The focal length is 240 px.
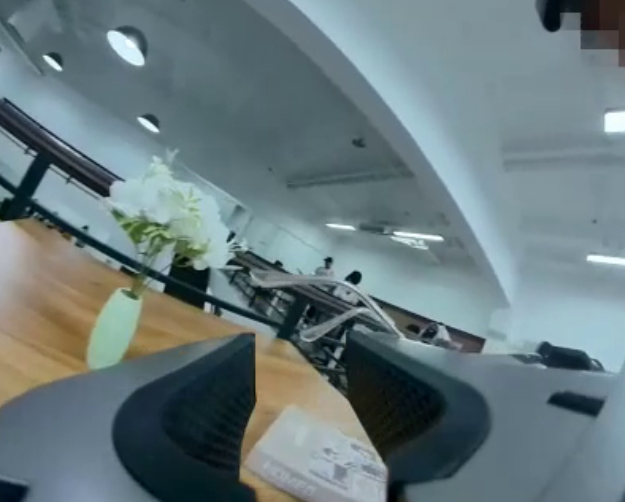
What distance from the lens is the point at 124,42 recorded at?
4.732ft

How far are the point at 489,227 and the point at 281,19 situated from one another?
2.85m

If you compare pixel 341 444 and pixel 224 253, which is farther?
pixel 341 444

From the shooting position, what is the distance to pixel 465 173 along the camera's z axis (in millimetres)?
1919

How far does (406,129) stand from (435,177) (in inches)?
19.62

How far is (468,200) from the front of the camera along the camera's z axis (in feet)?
6.55

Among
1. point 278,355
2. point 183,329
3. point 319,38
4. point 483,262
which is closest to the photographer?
point 183,329

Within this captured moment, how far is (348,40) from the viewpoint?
101.5cm

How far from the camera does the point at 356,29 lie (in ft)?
3.39

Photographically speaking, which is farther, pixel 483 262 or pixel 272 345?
pixel 483 262

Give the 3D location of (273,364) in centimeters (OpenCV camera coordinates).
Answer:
(-11.0, 33.2, 67.1)

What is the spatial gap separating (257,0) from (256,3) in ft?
0.08

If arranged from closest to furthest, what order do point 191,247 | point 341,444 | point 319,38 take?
point 191,247
point 341,444
point 319,38

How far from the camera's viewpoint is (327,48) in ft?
3.30

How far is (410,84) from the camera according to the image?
1.35m

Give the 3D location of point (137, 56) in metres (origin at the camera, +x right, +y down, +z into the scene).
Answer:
(-1.804, -1.948, 1.629)

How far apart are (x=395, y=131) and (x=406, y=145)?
14.2cm

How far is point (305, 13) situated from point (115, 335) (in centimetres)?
142.7

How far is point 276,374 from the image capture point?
24.42 inches

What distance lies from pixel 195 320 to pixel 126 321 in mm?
414

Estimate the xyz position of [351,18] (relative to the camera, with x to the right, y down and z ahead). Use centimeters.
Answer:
(24.2, -132.5, 100.5)

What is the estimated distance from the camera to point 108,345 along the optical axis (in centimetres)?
25.6

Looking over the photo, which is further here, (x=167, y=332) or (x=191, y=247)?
(x=167, y=332)
